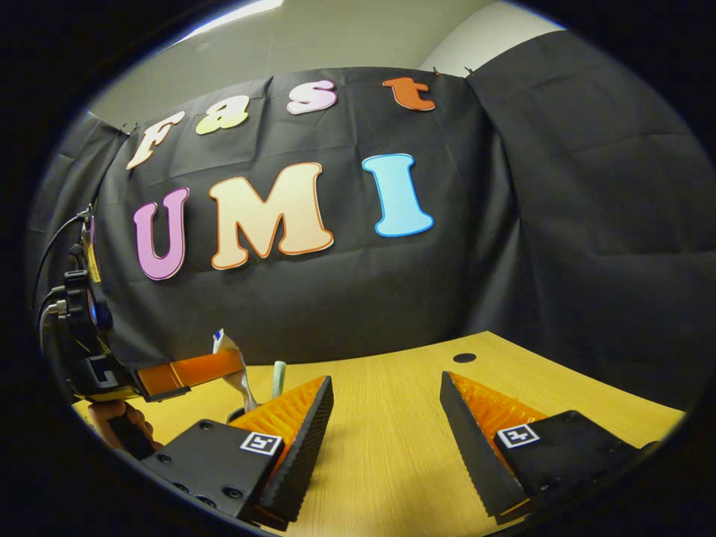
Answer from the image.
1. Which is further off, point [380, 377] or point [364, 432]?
point [380, 377]
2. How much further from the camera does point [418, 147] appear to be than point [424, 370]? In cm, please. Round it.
about 20 centimetres
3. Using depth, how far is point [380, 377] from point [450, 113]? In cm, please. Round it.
about 94 centimetres
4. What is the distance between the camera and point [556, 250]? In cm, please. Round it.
about 49 centimetres
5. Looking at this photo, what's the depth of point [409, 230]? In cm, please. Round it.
about 61 centimetres
